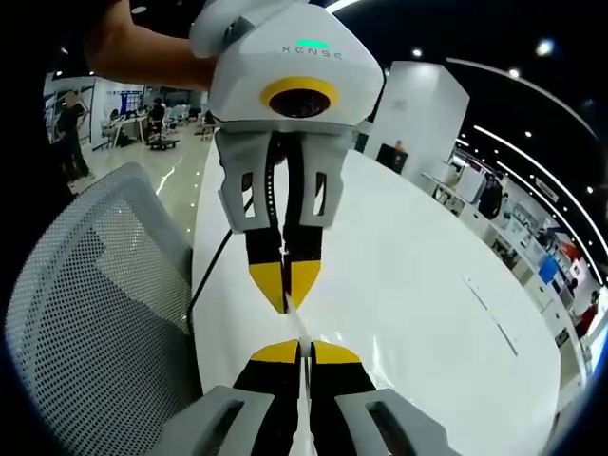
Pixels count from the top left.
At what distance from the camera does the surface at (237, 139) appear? 4.1 in
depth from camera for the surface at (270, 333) 8.0 in
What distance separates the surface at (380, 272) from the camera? 13.4 in
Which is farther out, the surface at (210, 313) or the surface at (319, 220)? The surface at (210, 313)
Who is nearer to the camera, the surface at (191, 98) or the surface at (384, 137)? The surface at (384, 137)
